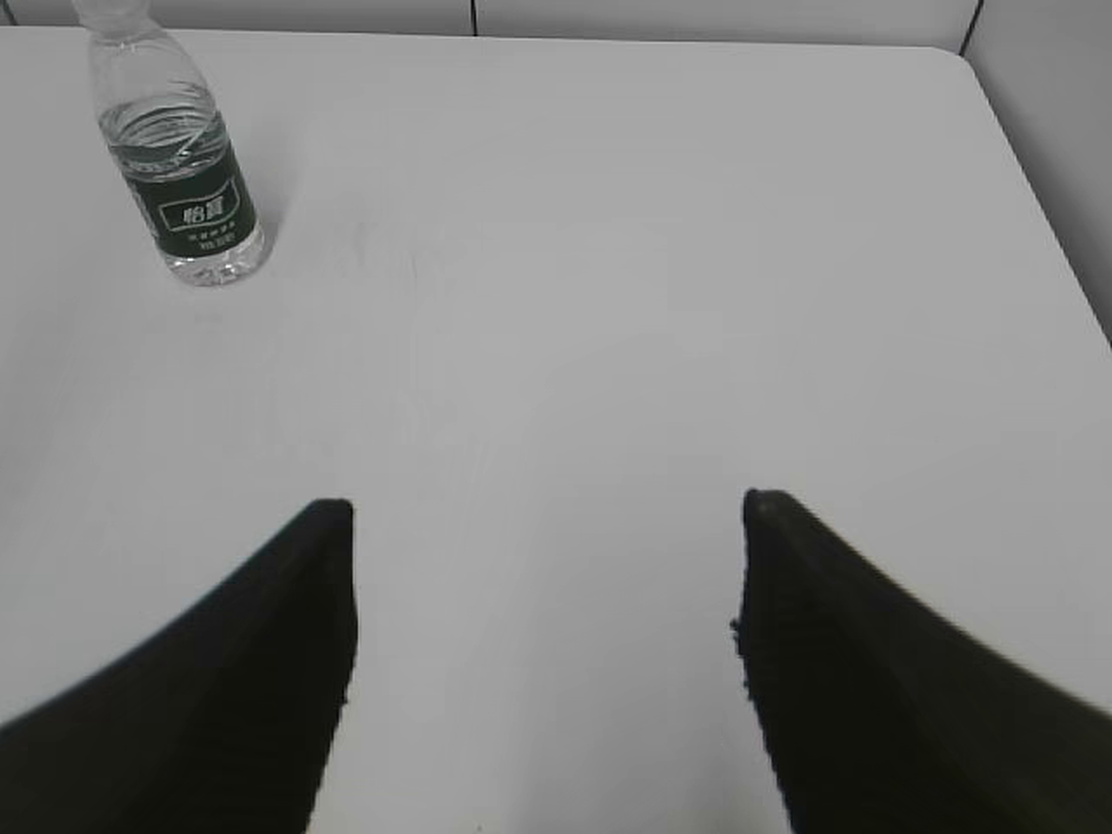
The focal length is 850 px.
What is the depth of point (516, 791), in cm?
32.4
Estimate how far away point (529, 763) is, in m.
0.330
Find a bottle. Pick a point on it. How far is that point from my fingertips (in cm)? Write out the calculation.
Where the fingertips would meet: at (552, 563), depth ≈ 12.1 cm
Bottle: at (185, 176), depth ≈ 43.4 cm
Forward = object depth − fingertip depth = 43.4 − 12.1 = 31.3 cm
Right of the fingertips ≈ -18.8 cm
Down from the fingertips ≈ -13.1 cm
Distance = √(forward² + right² + down²) = √(31.3² + (-18.8)² + (-13.1)²) = 38.8 cm
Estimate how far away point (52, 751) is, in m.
0.065
